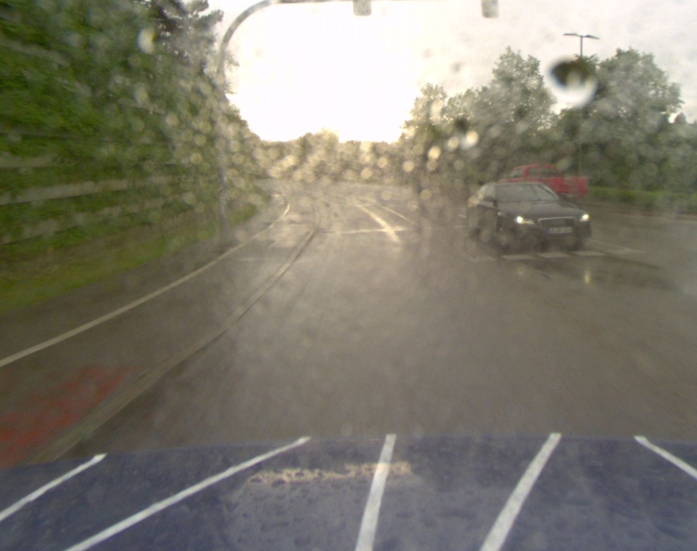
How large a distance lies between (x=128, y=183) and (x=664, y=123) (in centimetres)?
2266

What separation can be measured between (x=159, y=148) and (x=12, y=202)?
22.8 feet

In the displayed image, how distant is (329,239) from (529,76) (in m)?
23.9

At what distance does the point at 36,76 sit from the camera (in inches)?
371

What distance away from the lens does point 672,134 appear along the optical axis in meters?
22.3

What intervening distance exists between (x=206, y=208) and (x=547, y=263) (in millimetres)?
12511

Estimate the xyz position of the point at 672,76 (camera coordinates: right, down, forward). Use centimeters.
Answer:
(1576, -947, 2097)

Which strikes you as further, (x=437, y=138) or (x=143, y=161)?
(x=437, y=138)

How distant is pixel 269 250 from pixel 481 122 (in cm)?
2506

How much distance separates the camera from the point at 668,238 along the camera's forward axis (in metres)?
11.0

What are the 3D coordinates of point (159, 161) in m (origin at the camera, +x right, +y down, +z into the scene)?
(-5.05, -3.12, 13.40)

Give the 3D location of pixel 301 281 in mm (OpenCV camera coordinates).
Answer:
(-732, 75, 8378)

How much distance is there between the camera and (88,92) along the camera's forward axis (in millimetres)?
11786

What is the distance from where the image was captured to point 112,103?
40.6 ft

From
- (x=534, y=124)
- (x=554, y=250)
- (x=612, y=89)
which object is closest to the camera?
(x=554, y=250)

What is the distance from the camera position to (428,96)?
141 ft

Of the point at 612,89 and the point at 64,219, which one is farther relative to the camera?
the point at 612,89

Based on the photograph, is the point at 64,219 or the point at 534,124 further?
the point at 534,124

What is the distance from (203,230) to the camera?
624 inches

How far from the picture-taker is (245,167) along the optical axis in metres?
28.8

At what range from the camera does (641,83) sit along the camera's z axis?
2206 cm

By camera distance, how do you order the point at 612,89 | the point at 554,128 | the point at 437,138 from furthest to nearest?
the point at 437,138
the point at 554,128
the point at 612,89

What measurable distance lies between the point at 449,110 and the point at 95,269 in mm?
37634
